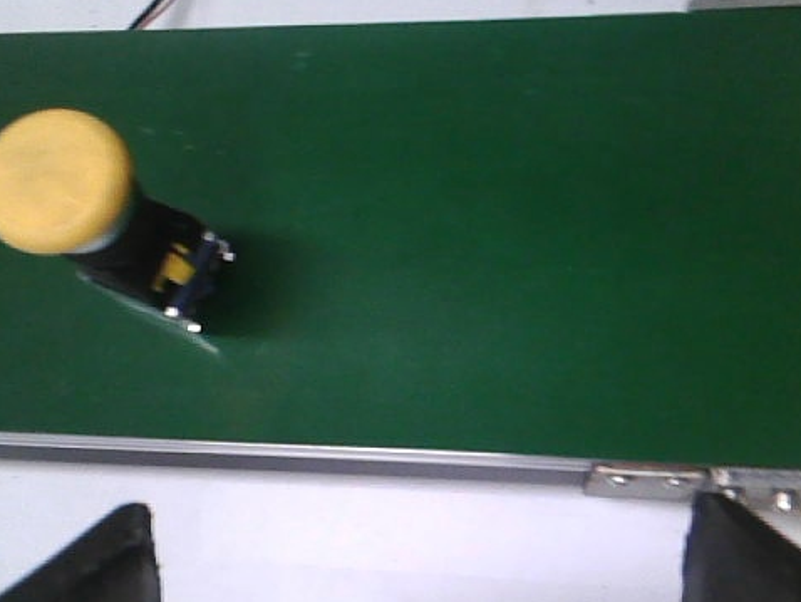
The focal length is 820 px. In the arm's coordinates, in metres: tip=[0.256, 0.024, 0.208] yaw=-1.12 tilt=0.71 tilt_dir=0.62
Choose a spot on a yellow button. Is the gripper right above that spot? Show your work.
Yellow button: at (91, 205)
Going straight down, the gripper lands at: (519, 598)
Error right in the picture ≈ -0.084 m
Error up in the picture ≈ 0.085 m
Picture right, in the arm's axes = (cos(yaw), sin(yaw)) = (cos(-1.12), sin(-1.12)) = (0.436, -0.900)
Picture up, in the arm's axes = (-sin(yaw), cos(yaw)) = (0.900, 0.436)
Move = error right × picture right + error up × picture up = -0.084 × (0.436, -0.900) + 0.085 × (0.900, 0.436) = (0.040, 0.113) m
New position = tip + move = (0.256, 0.024) + (0.040, 0.113) = (0.296, 0.137) m
Distance to move = √(0.040² + 0.113²) = 0.120 m
Lined up (within 0.02 m)? 0.120 ≥ 0.02, so no
